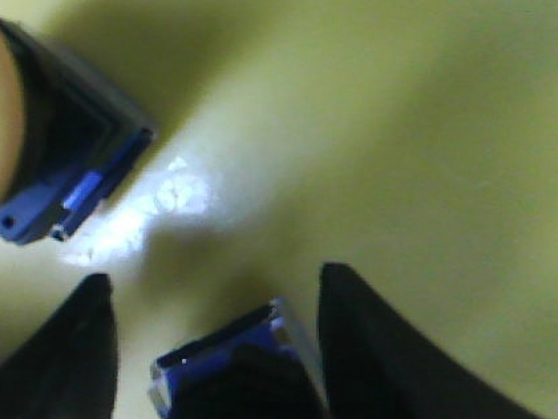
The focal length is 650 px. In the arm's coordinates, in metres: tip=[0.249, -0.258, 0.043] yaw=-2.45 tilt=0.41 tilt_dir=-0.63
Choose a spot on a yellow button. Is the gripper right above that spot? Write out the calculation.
Yellow button: pixel (223, 403)
Spot straight below the gripper: (241, 288)
Gap right in the picture ≈ -0.001 m
Gap up in the picture ≈ -0.012 m
Picture right, in the arm's axes = (cos(yaw), sin(yaw)) = (cos(-2.45), sin(-2.45)) = (-0.770, -0.638)
Picture up, in the arm's axes = (-sin(yaw), cos(yaw)) = (0.638, -0.770)
Move = gap right × picture right + gap up × picture up = -0.001 × (-0.770, -0.638) + (-0.012) × (0.638, -0.770) = (-0.007, 0.010) m
New position = tip + move = (0.249, -0.258) + (-0.007, 0.010) = (0.242, -0.248) m
Distance to move = √((-0.007)² + 0.010²) = 0.012 m
Lined up (within 0.02 m)? 0.012 < 0.02, so yes
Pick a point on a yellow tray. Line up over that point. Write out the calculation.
Yellow tray: pixel (427, 37)
Spot straight below the gripper: (241, 288)
Gap right in the picture ≈ 0.042 m
Gap up in the picture ≈ 0.054 m
Picture right, in the arm's axes = (cos(yaw), sin(yaw)) = (cos(-2.45), sin(-2.45)) = (-0.770, -0.638)
Picture up, in the arm's axes = (-sin(yaw), cos(yaw)) = (0.638, -0.770)
Move = gap right × picture right + gap up × picture up = 0.042 × (-0.770, -0.638) + 0.054 × (0.638, -0.770) = (0.002, -0.068) m
New position = tip + move = (0.249, -0.258) + (0.002, -0.068) = (0.251, -0.326) m
Distance to move = √(0.002² + (-0.068)²) = 0.068 m
Lined up before the move (within 0.02 m)? 0.068 ≥ 0.02, so no
